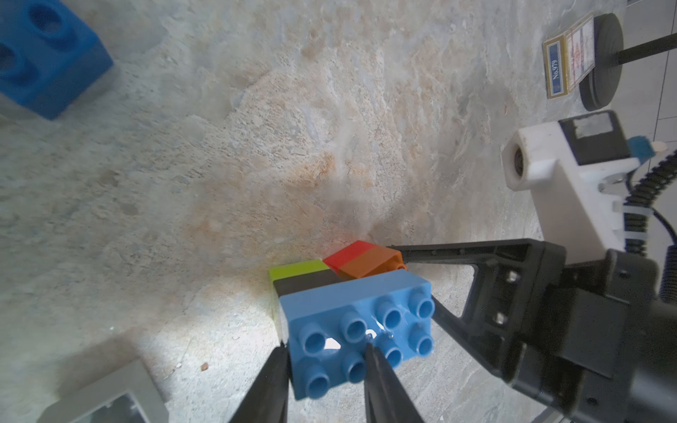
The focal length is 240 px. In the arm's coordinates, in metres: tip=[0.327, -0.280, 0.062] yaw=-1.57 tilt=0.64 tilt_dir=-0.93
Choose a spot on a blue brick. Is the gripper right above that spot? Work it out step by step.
Blue brick: pixel (55, 57)
Where the gripper would land: (329, 356)
Offset right in the image ≈ -0.078 m
Offset up in the image ≈ 0.100 m
Image right, in the arm's axes = (cos(yaw), sin(yaw)) = (cos(-1.57), sin(-1.57)) = (0.001, -1.000)
Image up, in the arm's axes = (-sin(yaw), cos(yaw)) = (1.000, 0.001)
Move = offset right × image right + offset up × image up = -0.078 × (0.001, -1.000) + 0.100 × (1.000, 0.001) = (0.100, 0.078) m
Goal = tip + move = (0.327, -0.280) + (0.100, 0.078) = (0.427, -0.202) m
Length of the move = √(0.100² + 0.078²) = 0.127 m
Lined up (within 0.02 m)? 0.127 ≥ 0.02, so no
